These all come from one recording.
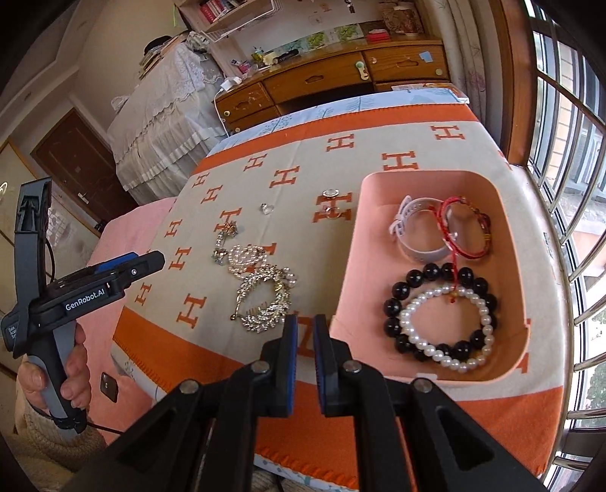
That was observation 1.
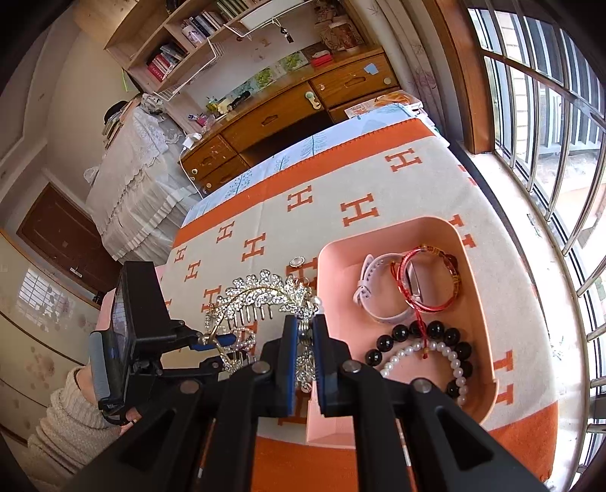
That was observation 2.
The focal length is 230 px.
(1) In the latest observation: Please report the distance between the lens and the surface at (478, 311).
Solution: Along the camera's viewing axis, the surface at (478, 311) is 5.0 inches out.
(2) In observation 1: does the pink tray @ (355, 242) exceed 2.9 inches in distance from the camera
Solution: yes
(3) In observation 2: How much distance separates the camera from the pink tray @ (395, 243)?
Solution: The image puts the pink tray @ (395, 243) at a depth of 8.2 inches.
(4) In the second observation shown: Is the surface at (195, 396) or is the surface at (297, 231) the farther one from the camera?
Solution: From the camera's viewpoint, the farther of the surface at (195, 396) and the surface at (297, 231) is the surface at (297, 231).
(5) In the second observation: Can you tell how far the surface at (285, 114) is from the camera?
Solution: The surface at (285, 114) lies at roughly 34.5 inches from the camera.
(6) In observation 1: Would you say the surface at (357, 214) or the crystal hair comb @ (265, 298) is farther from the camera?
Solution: Comparing how far the surface at (357, 214) and the crystal hair comb @ (265, 298) are from the camera, the farther is the crystal hair comb @ (265, 298).
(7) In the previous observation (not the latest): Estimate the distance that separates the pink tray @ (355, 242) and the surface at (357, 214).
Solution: A string stretched from the pink tray @ (355, 242) to the surface at (357, 214) would measure 1.0 inches.
